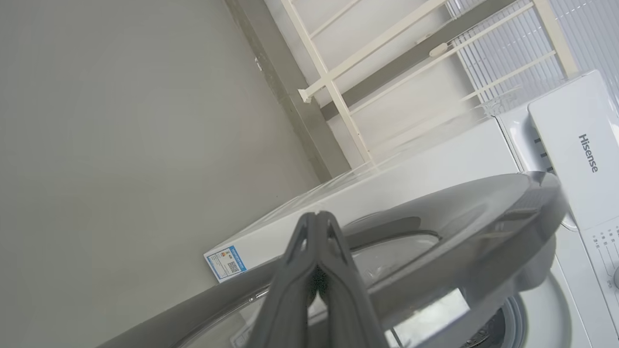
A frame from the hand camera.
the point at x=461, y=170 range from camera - 41.5 centimetres.
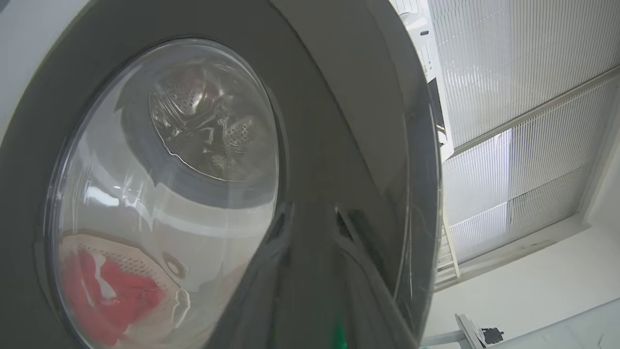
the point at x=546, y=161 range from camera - 169.3 centimetres.
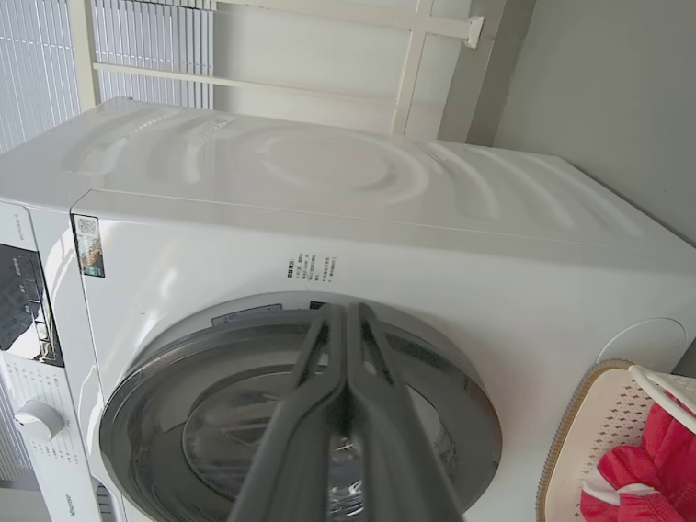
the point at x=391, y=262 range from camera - 43.5 centimetres.
